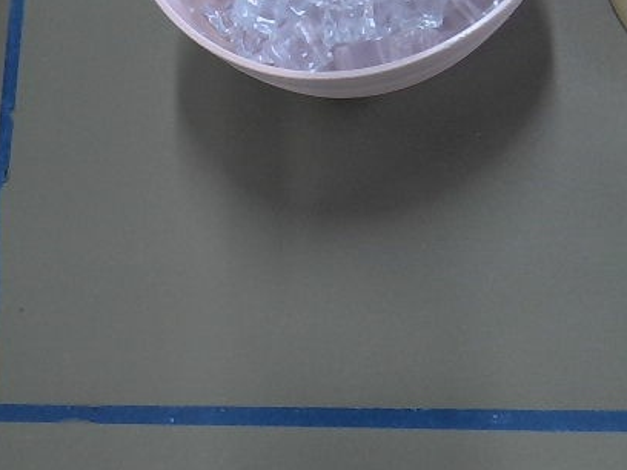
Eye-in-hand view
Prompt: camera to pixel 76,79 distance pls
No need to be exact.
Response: Depth: 42 cm.

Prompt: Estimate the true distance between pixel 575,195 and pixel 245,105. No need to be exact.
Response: Straight line: 18 cm.

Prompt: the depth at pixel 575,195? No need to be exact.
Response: I'd estimate 35 cm.

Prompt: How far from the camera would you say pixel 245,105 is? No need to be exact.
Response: About 40 cm from the camera.

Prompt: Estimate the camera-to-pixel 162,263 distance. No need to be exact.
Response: It's about 39 cm away.

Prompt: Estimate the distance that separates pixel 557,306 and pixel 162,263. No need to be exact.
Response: Roughly 21 cm in a straight line.

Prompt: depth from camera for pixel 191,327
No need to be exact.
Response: 38 cm.

